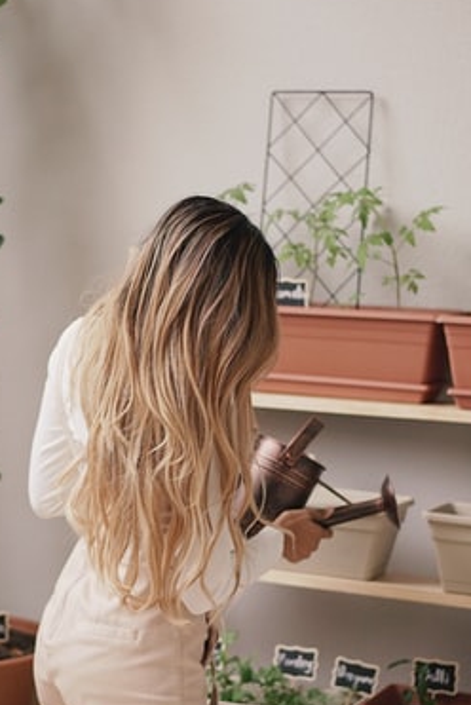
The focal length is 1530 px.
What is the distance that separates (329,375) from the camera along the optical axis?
3.01 meters

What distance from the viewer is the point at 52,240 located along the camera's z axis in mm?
3537

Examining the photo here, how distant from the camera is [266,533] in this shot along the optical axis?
2.69 m

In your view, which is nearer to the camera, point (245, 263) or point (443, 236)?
point (245, 263)

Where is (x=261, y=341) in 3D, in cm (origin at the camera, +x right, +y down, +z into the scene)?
(4, -2, 247)

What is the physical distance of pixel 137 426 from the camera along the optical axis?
2.45 m

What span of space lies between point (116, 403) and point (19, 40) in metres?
1.36

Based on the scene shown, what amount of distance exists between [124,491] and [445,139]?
1.15 meters

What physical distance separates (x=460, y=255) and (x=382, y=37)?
49cm

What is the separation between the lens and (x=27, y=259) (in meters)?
3.57

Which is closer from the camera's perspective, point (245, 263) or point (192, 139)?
point (245, 263)

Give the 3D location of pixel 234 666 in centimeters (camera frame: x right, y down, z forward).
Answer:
(0, 65, 318)

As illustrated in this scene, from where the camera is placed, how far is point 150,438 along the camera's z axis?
2.45m

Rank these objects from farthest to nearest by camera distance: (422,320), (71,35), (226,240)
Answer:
(71,35)
(422,320)
(226,240)

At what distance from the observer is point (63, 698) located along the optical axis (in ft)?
8.54

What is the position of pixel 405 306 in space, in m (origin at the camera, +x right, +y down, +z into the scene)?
(0.36, -0.10, 3.23)

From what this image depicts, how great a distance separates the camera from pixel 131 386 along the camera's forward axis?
245cm

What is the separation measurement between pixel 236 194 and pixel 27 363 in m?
0.72

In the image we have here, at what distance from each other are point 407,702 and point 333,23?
4.62ft

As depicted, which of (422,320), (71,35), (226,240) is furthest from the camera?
(71,35)

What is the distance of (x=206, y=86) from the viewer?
3366 millimetres

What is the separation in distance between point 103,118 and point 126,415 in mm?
1186

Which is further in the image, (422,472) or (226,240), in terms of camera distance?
(422,472)
